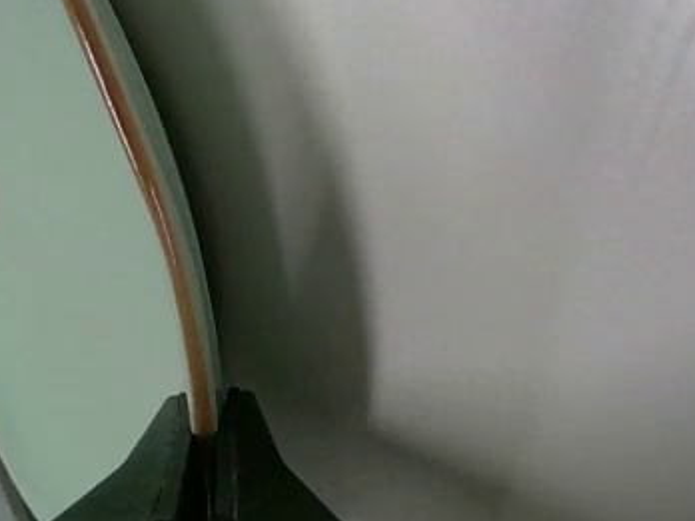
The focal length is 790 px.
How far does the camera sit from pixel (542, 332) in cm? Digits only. 9.9
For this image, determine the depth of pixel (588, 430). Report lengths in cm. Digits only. 9.8
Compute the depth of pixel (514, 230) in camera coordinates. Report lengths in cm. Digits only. 9.8
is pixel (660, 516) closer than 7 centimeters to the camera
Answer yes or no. no
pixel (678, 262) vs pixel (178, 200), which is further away pixel (178, 200)
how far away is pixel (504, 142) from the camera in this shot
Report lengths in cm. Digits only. 9.6
